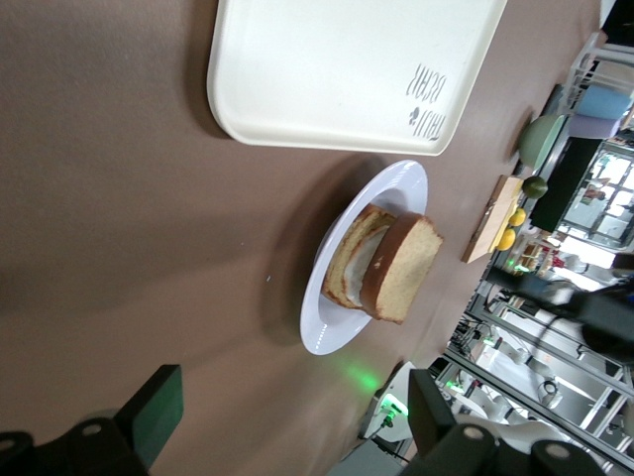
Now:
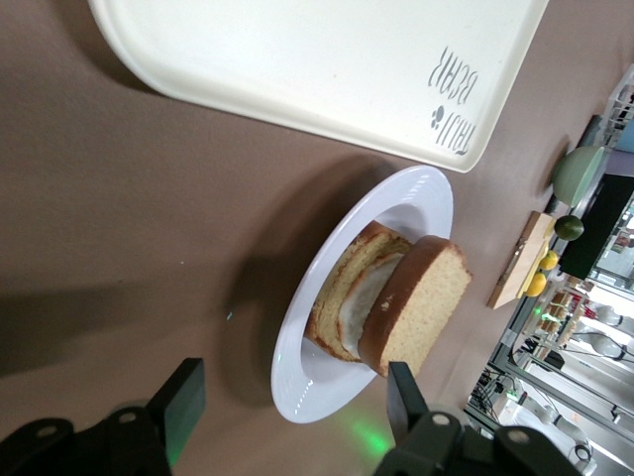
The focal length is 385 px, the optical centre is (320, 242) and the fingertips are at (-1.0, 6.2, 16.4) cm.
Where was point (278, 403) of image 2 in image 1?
[305, 340]
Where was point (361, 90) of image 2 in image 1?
[357, 110]
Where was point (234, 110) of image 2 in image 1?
[278, 144]
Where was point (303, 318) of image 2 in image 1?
[321, 278]
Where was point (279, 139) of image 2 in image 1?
[303, 156]
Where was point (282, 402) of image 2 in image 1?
[307, 339]
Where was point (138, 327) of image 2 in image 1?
[214, 289]
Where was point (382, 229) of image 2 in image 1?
[374, 208]
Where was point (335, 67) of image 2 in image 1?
[340, 98]
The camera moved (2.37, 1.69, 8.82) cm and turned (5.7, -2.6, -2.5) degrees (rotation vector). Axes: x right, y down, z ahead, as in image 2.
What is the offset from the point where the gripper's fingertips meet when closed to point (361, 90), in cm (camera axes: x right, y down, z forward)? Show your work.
Same point in image 1: (357, 110)
Lens distortion: small
With the camera's turn undone = (357, 110) rotated by (-5.7, 2.6, 2.5) degrees = (378, 153)
Parallax in y = 153 - 90 = 63 px
Pixels from centre = 153 - 242 = -89 px
Depth = (focal length × move down - pixels from centre × move ahead) / parallax = (385 × 1.69 - (-89) × 8.82) / 63 = (650.65 - (-784.98)) / 63 = 1435.63 / 63 = 22.8 cm
Right of the camera = (x - centre x) × depth / focal length = (361 - 320) × 22.8 / 385 = 2.4 cm
Down from the camera = (y - centre y) × depth / focal length = (90 - 242) × 22.8 / 385 = -9.0 cm
Offset = (right, down, depth) - fingertips = (2.4, -9.0, 22.8) - (-1.0, 6.2, 16.4) = (3.4, -15.2, 6.4) cm
If I closed now, would that point be between the fingertips? no
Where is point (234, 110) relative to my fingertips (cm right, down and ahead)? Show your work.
Same point in image 1: (278, 144)
Lens distortion: small
With the camera's turn undone = (278, 144) rotated by (-5.7, 2.6, 2.5) degrees = (300, 183)
Parallax in y = 183 - 110 = 73 px
Pixels from centre = 183 - 242 = -59 px
Depth = (focal length × move down - pixels from centre × move ahead) / parallax = (385 × 1.69 - (-59) × 8.82) / 73 = (650.65 - (-520.38)) / 73 = 1171.03 / 73 = 16.0 cm
Right of the camera = (x - centre x) × depth / focal length = (234 - 320) × 16.0 / 385 = -3.6 cm
Down from the camera = (y - centre y) × depth / focal length = (110 - 242) × 16.0 / 385 = -5.5 cm
Offset = (right, down, depth) - fingertips = (-3.6, -5.5, 16.0) - (-1.0, 6.2, 16.4) = (-2.6, -11.7, -0.4) cm
If I closed now, would that point be between the fingertips? no
